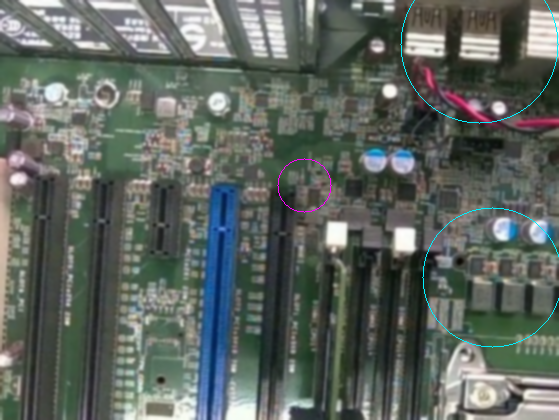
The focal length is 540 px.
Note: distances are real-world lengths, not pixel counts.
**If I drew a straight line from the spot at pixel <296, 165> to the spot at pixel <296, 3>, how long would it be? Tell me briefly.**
Approximately 68 millimetres.

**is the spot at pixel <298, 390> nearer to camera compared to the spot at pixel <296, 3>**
No.

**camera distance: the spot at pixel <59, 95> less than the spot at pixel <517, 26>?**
No.

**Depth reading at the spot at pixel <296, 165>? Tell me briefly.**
Around 195 millimetres.

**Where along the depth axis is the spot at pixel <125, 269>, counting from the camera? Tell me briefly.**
196 millimetres, roughly.

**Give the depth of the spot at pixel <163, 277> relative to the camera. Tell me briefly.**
It's 196 millimetres away.

